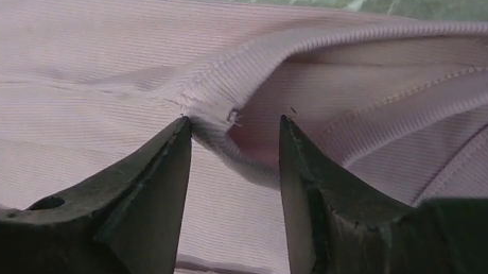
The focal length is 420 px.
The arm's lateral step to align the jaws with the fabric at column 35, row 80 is 99 mm to the left.
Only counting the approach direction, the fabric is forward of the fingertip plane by 47 mm.
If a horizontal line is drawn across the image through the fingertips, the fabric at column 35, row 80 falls above it.
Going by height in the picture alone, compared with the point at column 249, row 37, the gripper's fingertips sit lower.
